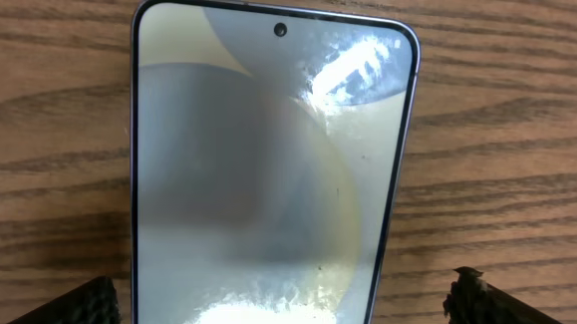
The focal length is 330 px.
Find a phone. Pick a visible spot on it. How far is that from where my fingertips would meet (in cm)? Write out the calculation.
Where the fingertips would meet: at (270, 294), depth ≈ 9.5 cm
Phone: at (274, 85), depth ≈ 8.6 cm
Ahead = object depth − fingertip depth = 8.6 − 9.5 = -0.9 cm
Right of the fingertips ≈ 0.1 cm
Down from the fingertips ≈ -5.9 cm
Distance = √(ahead² + right² + down²) = √((-0.9)² + 0.1² + (-5.9)²) = 6.0 cm
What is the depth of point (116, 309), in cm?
8.0
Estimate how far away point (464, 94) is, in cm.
9.8
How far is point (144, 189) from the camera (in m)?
0.09
